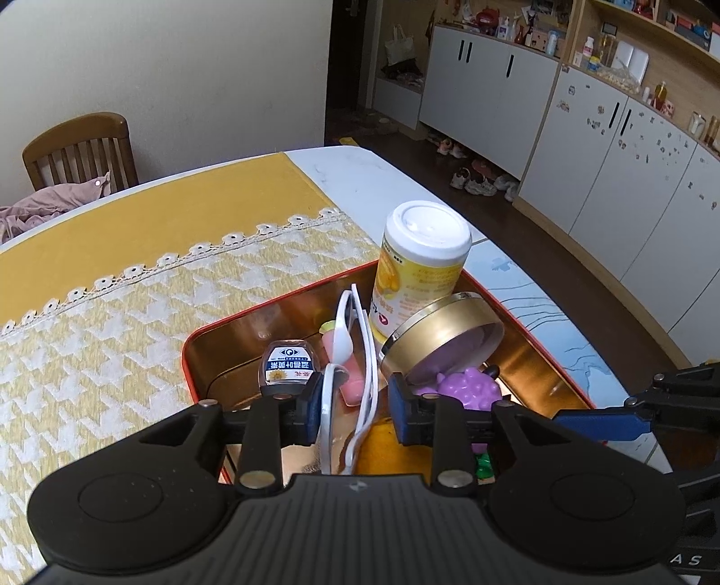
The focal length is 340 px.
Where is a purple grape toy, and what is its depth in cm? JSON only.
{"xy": [468, 387], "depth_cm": 17.3}
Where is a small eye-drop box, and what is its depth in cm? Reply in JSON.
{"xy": [288, 360], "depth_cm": 20.6}
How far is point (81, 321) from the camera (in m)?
0.231
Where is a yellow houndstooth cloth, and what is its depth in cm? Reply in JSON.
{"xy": [113, 315], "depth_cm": 24.1}
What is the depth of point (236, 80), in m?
0.873
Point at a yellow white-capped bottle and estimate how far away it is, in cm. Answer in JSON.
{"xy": [419, 270], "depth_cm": 16.1}
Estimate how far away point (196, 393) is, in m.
0.151
